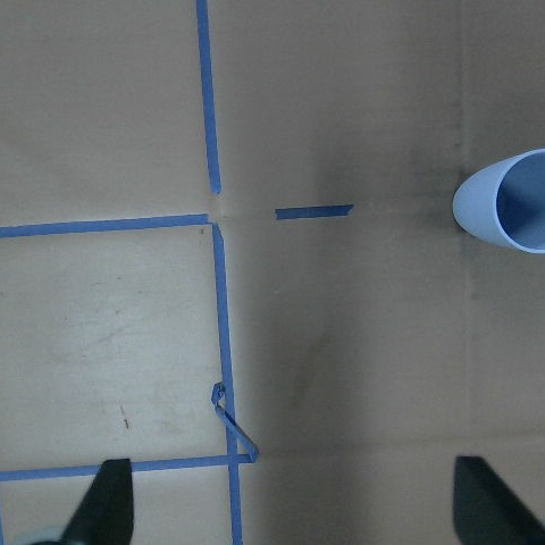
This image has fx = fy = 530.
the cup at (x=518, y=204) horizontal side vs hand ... right
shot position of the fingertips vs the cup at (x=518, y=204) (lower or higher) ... lower
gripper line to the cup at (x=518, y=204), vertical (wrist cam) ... 8.7 centimeters up
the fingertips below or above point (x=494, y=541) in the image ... above
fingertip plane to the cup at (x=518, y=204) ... 33.3 centimeters
